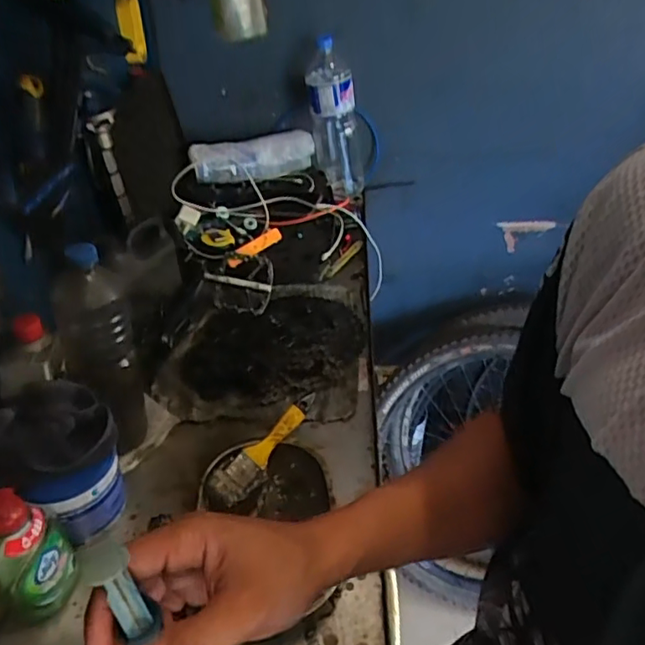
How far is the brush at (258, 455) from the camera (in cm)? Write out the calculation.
Opposite edges: (210, 497), (305, 416)
Physical size across the view ~ 15.0 cm
Size in pixels = sqrt((305 - 210)**2 + (497 - 416)**2) = 125 px
Focal length ~ 560 px
Distance = focal length * physical size / size in pixels = 560 * 15.0 / 125 = 67.2 cm
